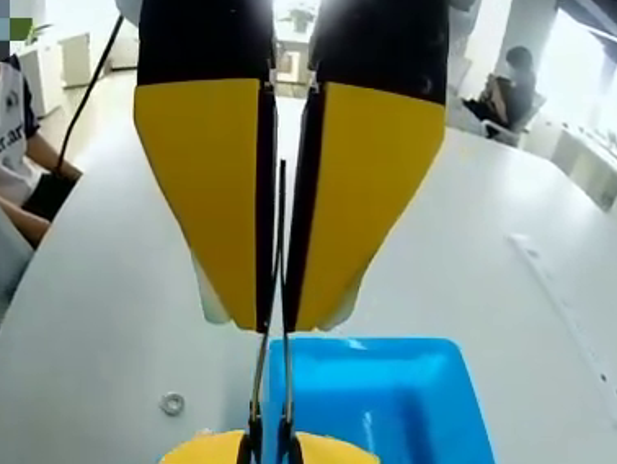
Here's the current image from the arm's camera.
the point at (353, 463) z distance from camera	7.6 cm
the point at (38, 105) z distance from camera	226.2 cm
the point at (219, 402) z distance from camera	19.1 cm
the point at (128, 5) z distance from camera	4.8 cm
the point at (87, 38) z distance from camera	275.0 cm
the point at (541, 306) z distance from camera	32.9 cm
